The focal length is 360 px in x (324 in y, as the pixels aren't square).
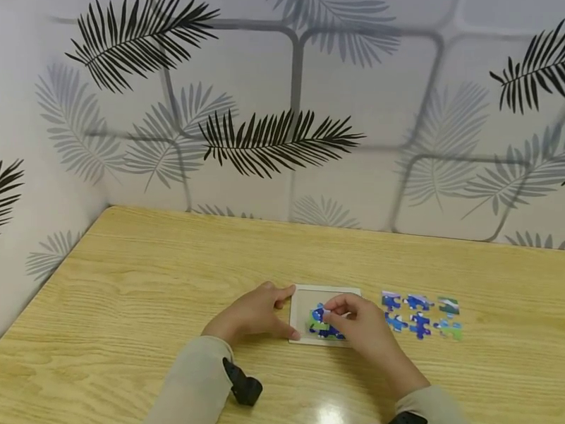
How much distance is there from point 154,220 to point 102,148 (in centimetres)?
17.4

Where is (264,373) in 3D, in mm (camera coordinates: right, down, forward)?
(-24, 238, 494)

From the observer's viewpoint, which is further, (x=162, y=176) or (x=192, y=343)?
(x=162, y=176)

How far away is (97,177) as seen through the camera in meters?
0.69

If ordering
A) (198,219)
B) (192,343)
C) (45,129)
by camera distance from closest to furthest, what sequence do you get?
1. (192,343)
2. (45,129)
3. (198,219)

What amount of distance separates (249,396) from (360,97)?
0.47 meters

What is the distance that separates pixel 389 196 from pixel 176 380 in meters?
0.46

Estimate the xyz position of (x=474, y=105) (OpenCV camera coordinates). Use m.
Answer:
(0.277, -0.171, 0.520)

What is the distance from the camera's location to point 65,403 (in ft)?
1.52

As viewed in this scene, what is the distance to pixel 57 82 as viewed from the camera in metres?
0.55

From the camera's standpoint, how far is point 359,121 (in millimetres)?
559

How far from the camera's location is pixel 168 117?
587 mm

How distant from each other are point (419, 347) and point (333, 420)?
16.8 cm

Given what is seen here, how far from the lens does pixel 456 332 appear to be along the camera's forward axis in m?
0.55

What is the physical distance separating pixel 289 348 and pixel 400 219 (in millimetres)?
332

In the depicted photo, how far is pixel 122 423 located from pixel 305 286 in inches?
12.23

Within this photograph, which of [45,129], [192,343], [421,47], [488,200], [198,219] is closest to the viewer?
[192,343]

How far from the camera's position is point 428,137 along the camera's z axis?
56.7cm

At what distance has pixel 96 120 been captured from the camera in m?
0.61

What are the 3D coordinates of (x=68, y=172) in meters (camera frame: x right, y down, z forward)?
(-0.366, -0.074, 0.619)

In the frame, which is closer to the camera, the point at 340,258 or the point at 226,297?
the point at 226,297

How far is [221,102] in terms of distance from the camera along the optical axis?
56.2 cm

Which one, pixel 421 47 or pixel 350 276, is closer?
pixel 421 47
